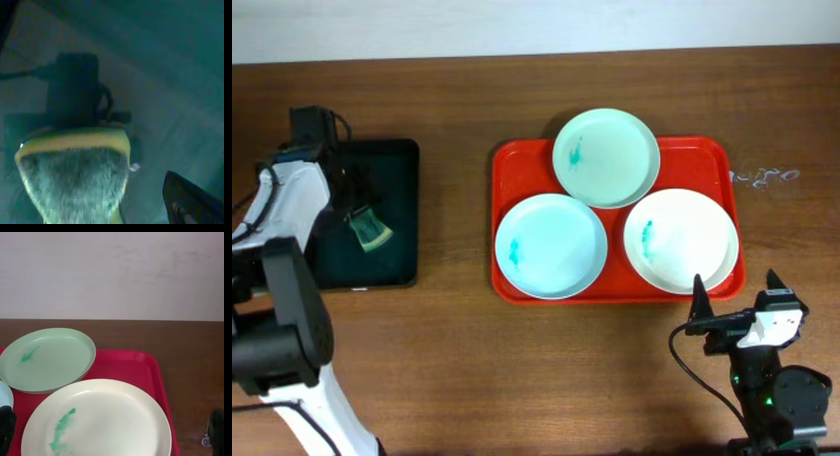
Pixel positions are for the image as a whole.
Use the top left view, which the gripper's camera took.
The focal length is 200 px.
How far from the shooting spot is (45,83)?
0.364 feet

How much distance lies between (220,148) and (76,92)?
9.8 centimetres

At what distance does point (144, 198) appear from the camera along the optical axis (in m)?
0.135

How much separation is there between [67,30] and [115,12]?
0.093ft

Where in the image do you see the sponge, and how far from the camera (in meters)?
[75,174], 0.097 meters

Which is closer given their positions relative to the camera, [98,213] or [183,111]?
[98,213]

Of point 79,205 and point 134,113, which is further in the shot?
point 134,113

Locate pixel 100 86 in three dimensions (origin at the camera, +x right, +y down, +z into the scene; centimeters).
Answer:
(-0.7, -1.5, 11.8)

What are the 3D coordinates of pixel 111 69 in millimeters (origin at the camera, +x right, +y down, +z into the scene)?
(-1, -24, 117)

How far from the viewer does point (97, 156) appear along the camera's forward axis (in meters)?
0.098

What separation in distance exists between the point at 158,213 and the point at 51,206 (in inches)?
2.97

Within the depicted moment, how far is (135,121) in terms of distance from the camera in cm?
12.5

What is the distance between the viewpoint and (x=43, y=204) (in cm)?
9.6

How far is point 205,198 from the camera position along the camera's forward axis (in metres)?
0.073

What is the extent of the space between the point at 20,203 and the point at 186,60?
5.24 inches

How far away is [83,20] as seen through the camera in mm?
110

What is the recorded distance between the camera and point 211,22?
125mm
